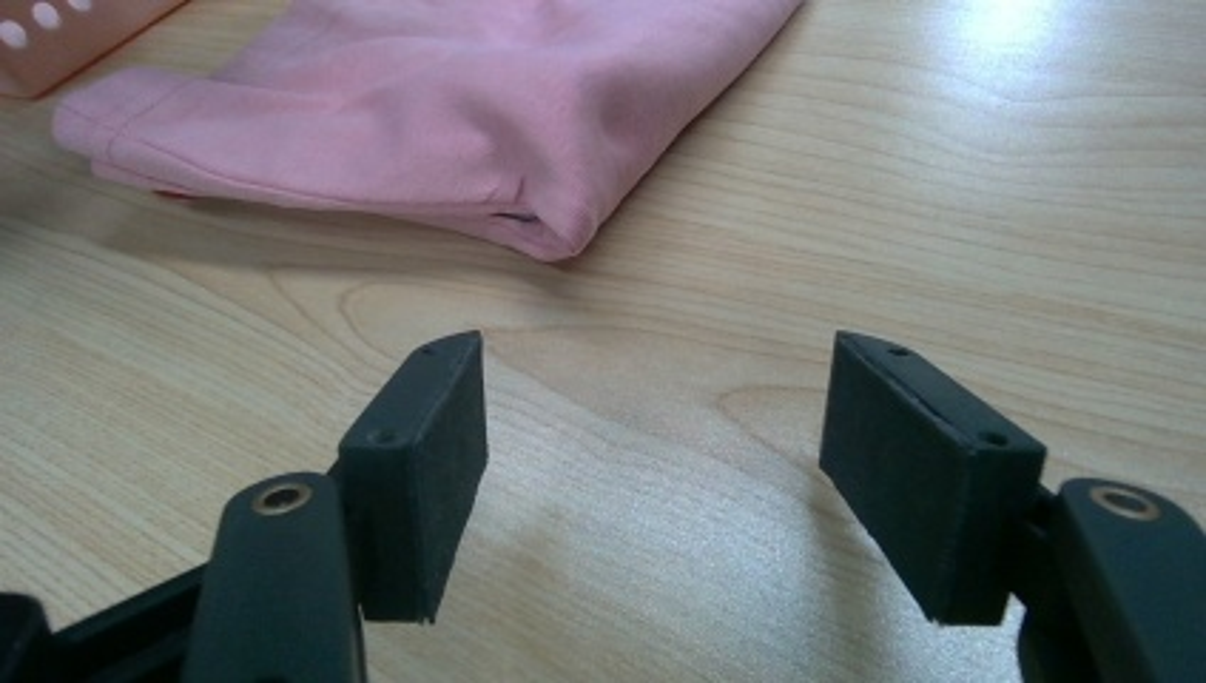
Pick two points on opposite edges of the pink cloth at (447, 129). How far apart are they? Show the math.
True size ~ 16.2 cm
Edges: (55, 129), (681, 129)
Apparent size = 681 - 55 = 626 px
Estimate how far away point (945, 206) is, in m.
0.15
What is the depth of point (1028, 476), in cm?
6.4
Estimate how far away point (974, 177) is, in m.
0.15
